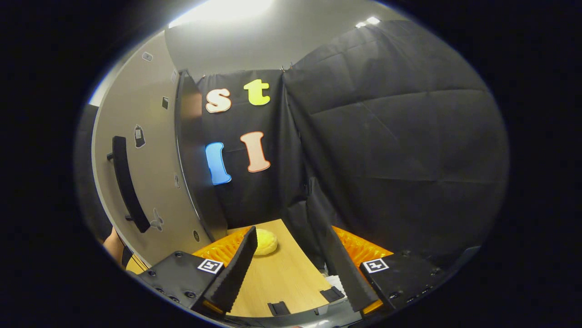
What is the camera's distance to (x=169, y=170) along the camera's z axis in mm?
281

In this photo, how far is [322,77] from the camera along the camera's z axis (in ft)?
2.284

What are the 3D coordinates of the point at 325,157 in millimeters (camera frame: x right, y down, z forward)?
(196, -66, 836)

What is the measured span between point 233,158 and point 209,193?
1.405 feet

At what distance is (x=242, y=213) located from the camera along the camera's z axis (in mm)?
946

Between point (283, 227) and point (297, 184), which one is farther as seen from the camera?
point (297, 184)

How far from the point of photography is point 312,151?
928 millimetres

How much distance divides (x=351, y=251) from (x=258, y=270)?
1.774 feet

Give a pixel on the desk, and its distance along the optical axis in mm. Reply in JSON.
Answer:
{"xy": [282, 278], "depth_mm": 383}

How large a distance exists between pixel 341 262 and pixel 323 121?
2.576ft

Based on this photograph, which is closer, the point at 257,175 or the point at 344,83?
the point at 344,83

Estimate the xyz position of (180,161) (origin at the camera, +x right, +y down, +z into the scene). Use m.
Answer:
(-0.334, -0.020, 0.345)

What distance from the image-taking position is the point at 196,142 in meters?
0.492

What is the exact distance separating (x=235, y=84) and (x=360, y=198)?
1249 mm

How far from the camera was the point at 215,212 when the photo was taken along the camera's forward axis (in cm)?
54.6

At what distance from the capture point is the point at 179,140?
338mm

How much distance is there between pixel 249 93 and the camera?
0.968 metres

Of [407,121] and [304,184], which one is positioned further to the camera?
[304,184]
